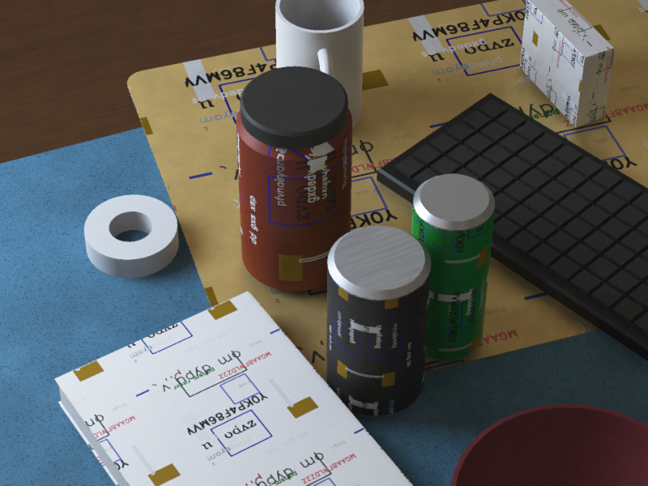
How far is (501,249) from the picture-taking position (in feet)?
4.261

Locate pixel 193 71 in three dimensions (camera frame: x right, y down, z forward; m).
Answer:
(-0.107, -0.140, 1.463)

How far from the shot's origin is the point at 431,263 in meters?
1.173

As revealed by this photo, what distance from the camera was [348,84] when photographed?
4.522 ft

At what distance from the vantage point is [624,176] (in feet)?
4.441

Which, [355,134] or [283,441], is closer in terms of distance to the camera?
[283,441]

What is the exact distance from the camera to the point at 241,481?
3.722 ft

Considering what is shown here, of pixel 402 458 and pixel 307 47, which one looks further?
pixel 307 47

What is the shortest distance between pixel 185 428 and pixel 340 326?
0.398 ft

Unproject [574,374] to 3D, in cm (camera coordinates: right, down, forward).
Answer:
(17.2, 9.0, 123.3)

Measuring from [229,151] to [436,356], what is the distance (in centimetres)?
26.7

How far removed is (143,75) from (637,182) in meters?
0.408

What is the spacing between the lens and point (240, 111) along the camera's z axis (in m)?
1.202

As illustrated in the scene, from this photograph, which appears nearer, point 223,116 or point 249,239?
point 249,239

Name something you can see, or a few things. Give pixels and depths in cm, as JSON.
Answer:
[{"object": "box", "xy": [567, 59], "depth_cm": 139.0}, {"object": "can", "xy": [455, 260], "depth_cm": 116.5}]

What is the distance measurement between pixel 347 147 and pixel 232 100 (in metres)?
0.245

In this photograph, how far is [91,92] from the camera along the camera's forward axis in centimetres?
283.9

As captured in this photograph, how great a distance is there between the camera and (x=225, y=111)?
1.428 meters
